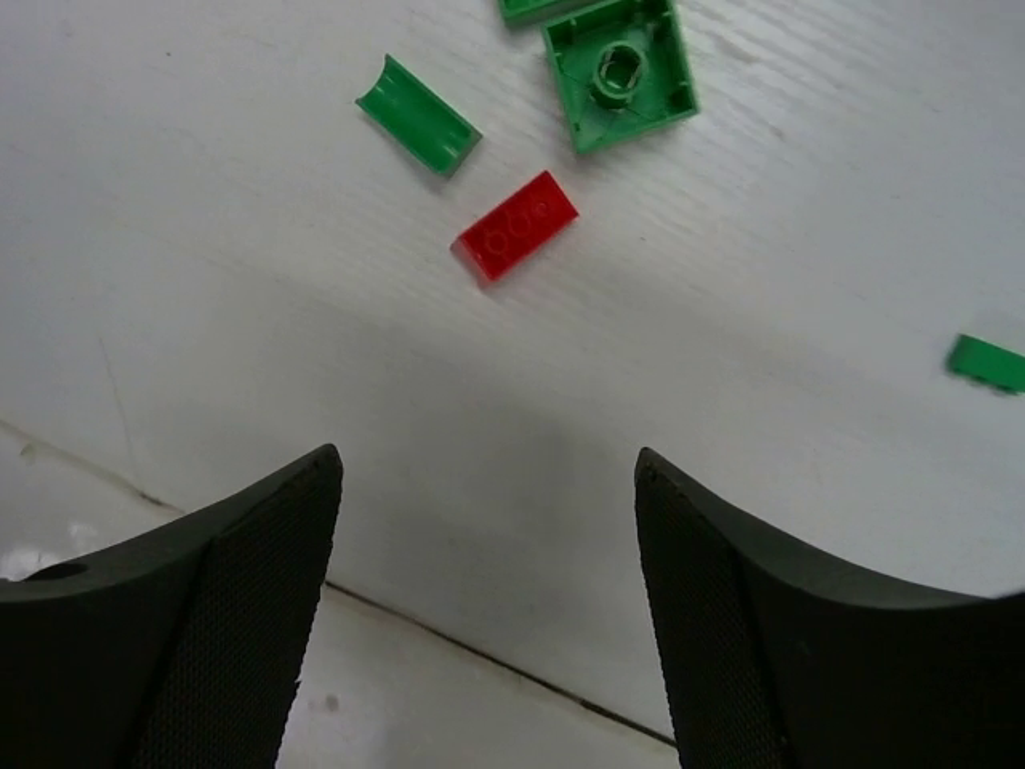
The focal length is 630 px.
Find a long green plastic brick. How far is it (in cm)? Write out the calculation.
Position in the image: (439, 136)
Edge pixels: (376, 83), (464, 158)
Size in the image = √((464 - 376)² + (158 - 83)²) = 116 px
True size ≈ 3.2 cm
Distance = focal length · true size / size in the image = 630 · 3.2 / 116 = 17.4 cm
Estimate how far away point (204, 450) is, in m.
0.215
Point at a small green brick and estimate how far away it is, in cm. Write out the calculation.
Position in the image: (972, 359)
Edge pixels: (983, 382), (995, 346)
Size in the image = √((995 - 983)² + (382 - 346)²) = 38 px
True size ≈ 1.1 cm
Distance = focal length · true size / size in the image = 630 · 1.1 / 38 = 18.2 cm
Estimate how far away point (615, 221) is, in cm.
18.5
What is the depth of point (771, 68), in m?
0.170
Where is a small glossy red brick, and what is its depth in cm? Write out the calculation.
Position in the image: (532, 217)
Edge pixels: (474, 260), (562, 193)
Size in the image = √((562 - 474)² + (260 - 193)²) = 111 px
True size ≈ 3.1 cm
Distance = focal length · true size / size in the image = 630 · 3.1 / 111 = 17.6 cm
